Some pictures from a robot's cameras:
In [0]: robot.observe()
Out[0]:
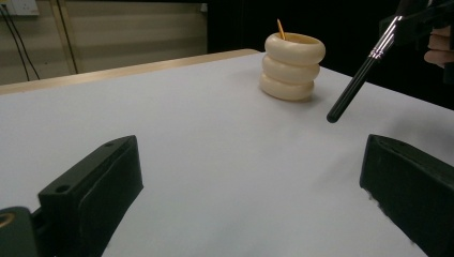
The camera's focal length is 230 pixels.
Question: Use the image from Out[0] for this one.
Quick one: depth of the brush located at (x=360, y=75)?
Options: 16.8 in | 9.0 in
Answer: 9.0 in

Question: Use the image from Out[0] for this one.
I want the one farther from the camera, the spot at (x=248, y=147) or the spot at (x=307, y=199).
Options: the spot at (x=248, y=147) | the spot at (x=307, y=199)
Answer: the spot at (x=248, y=147)

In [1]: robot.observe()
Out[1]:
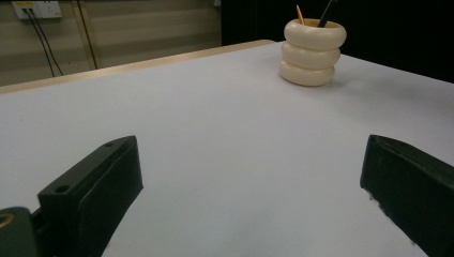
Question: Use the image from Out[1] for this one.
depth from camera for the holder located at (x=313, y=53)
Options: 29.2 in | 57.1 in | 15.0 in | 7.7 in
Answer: 15.0 in

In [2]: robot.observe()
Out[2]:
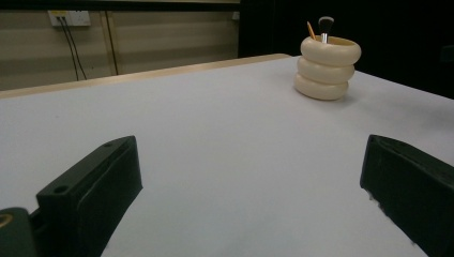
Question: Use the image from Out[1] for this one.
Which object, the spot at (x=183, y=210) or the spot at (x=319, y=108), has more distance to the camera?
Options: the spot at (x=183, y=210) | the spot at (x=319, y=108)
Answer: the spot at (x=319, y=108)

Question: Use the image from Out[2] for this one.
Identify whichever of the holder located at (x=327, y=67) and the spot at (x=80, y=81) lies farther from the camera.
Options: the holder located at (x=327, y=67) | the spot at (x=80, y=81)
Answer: the spot at (x=80, y=81)

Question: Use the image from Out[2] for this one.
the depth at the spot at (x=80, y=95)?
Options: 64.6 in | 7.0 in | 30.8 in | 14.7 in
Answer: 14.7 in

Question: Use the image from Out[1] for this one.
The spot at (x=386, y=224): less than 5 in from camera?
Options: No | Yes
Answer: No

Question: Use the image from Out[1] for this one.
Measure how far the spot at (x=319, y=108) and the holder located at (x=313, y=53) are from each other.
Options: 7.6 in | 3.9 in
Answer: 3.9 in

